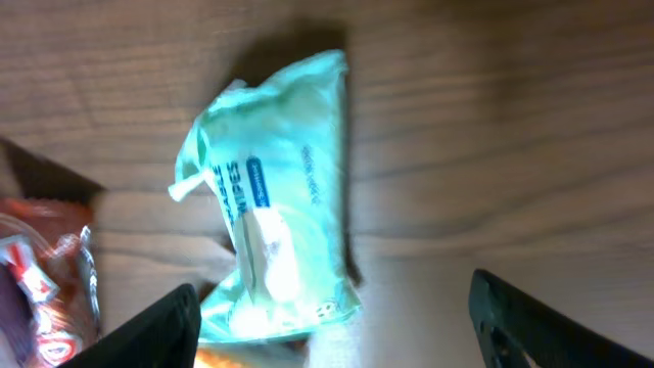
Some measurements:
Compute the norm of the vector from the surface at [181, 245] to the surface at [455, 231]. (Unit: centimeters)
13.6 cm.
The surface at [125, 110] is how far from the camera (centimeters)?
13.9 cm.
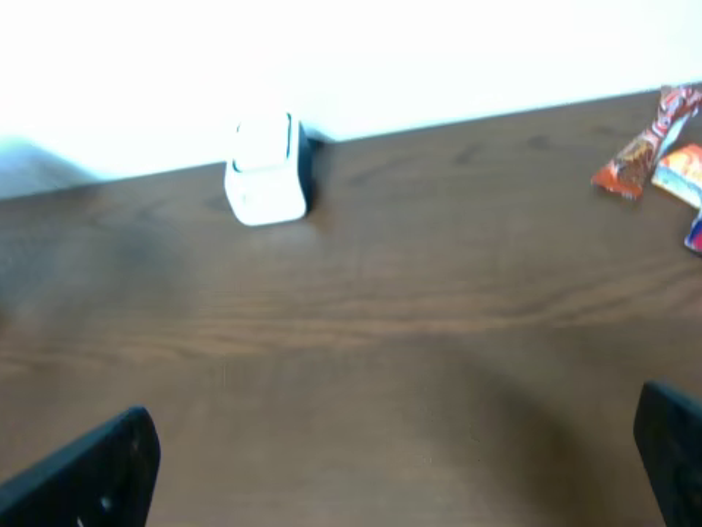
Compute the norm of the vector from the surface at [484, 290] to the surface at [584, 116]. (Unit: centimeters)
30.2 cm.
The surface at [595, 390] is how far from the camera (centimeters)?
33.5 cm.
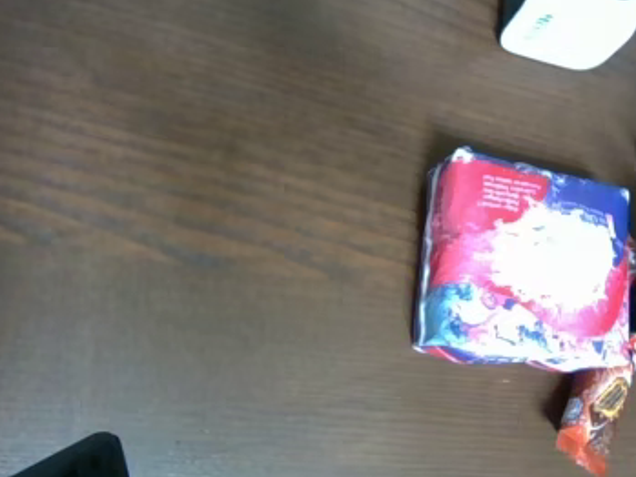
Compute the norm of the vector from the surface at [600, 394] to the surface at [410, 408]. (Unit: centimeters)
12.6 cm.
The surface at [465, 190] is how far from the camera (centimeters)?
33.9 cm.
